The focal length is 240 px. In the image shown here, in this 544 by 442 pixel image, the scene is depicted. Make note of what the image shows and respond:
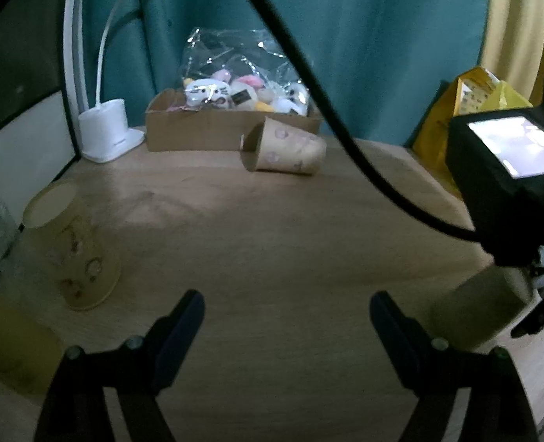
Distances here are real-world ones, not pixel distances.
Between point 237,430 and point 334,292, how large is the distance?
0.13 m

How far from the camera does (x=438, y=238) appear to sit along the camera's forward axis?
256 millimetres

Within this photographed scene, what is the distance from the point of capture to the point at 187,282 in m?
0.18

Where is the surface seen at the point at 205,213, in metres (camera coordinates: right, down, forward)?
(-0.068, -0.008, 0.240)

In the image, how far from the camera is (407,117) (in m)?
0.42

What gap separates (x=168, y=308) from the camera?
16.1 cm

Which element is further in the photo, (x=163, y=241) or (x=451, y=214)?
(x=451, y=214)

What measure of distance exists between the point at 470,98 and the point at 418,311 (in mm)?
453

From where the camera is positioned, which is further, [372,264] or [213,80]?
[213,80]

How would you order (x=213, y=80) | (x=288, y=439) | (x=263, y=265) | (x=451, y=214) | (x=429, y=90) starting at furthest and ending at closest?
(x=429, y=90), (x=451, y=214), (x=213, y=80), (x=263, y=265), (x=288, y=439)

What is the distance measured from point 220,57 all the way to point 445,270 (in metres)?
0.41

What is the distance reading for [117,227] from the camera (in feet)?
0.69

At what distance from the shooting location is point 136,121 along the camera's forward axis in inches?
14.60

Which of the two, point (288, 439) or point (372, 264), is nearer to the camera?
point (288, 439)

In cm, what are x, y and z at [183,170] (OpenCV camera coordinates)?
(-11.7, -6.7, 29.6)

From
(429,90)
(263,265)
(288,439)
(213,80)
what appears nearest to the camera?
(288,439)

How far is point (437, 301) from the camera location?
0.18 meters

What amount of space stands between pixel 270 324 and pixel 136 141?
345 millimetres

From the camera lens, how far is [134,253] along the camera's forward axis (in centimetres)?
19.2

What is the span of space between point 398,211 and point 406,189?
7.5cm

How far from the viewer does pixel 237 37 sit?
284 mm

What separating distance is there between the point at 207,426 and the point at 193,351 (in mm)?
54

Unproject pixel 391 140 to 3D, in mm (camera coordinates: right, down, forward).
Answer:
(265, -185, 473)
